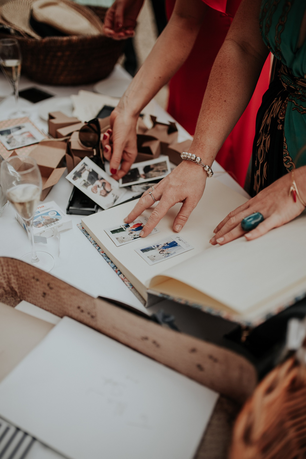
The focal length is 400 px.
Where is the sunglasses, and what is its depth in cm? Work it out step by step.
Location: (92, 137)
Edges: (87, 121), (103, 168)
Size in pixels = √((103 − 87)² + (168 − 121)²) = 50 px
Real size ≈ 9.0 cm
Depth = focal length × real size / size in pixels = 400 × 9.0 / 50 = 72.0 cm
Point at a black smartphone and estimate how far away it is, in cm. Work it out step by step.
Location: (35, 94)
Edges: (19, 93), (53, 96)
Size in pixels = √((53 − 19)² + (96 − 93)²) = 34 px
Real size ≈ 8.8 cm
Depth = focal length × real size / size in pixels = 400 × 8.8 / 34 = 103.5 cm
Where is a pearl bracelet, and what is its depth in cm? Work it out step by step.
Location: (197, 162)
Edges: (182, 152), (213, 173)
Size in pixels = √((213 − 182)² + (173 − 152)²) = 37 px
Real size ≈ 5.7 cm
Depth = focal length × real size / size in pixels = 400 × 5.7 / 37 = 61.6 cm
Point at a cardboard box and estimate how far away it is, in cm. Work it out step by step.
Location: (48, 163)
Edges: (43, 200), (49, 140)
Size in pixels = √((49 − 43)² + (200 − 140)²) = 60 px
Real size ≈ 10.6 cm
Depth = focal length × real size / size in pixels = 400 × 10.6 / 60 = 70.7 cm
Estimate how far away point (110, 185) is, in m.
0.700
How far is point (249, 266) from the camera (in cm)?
45.2
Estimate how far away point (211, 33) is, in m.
0.876
